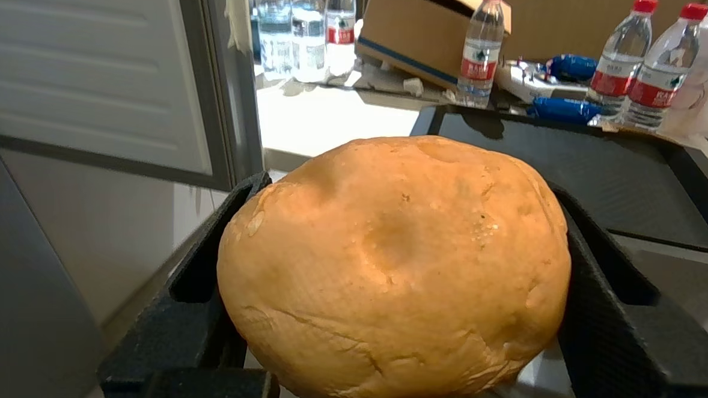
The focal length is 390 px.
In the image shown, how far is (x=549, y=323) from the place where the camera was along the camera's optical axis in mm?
76

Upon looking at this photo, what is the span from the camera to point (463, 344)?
6.9 cm

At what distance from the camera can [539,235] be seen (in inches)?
2.98

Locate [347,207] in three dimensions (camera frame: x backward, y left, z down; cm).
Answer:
(-7.3, 0.1, 0.2)

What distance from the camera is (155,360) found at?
6.6 centimetres

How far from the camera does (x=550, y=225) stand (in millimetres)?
80

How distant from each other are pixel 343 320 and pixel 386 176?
0.090 ft

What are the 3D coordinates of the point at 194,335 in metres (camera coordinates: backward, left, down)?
(-0.070, 0.029, 0.024)

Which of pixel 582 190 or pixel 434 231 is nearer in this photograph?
pixel 434 231

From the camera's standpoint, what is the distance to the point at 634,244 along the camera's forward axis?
16.96 inches

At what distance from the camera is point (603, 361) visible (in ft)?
0.243

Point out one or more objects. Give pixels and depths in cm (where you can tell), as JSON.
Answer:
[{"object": "cardboard box", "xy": [424, 29]}, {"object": "round orange-brown bread roll", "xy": [394, 264], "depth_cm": 7.0}]

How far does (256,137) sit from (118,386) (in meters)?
0.509

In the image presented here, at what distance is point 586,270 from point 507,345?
0.024 meters

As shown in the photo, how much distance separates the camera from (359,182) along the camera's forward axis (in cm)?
7.5

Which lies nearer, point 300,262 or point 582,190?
point 300,262

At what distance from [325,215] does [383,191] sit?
12 millimetres
